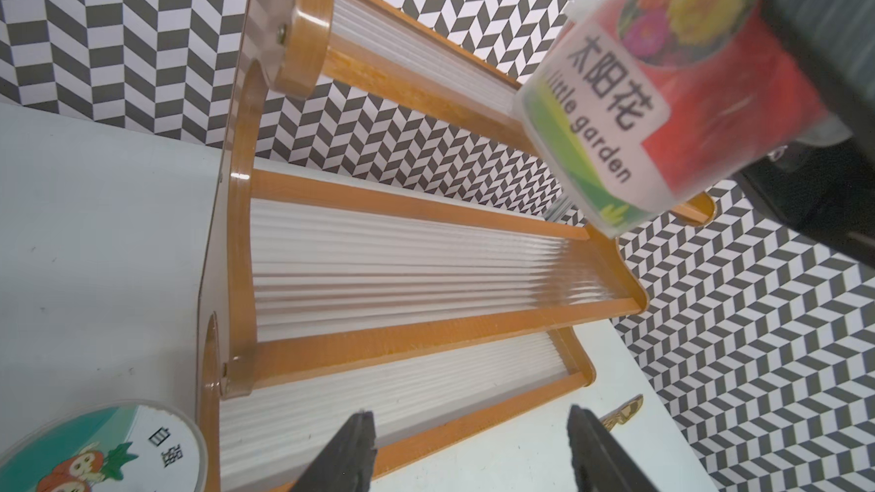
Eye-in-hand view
The sideways and vertical offset from the gripper's axis to the cartoon-lidded tub at pixel (92,460) is 178 mm left and 81 mm down.
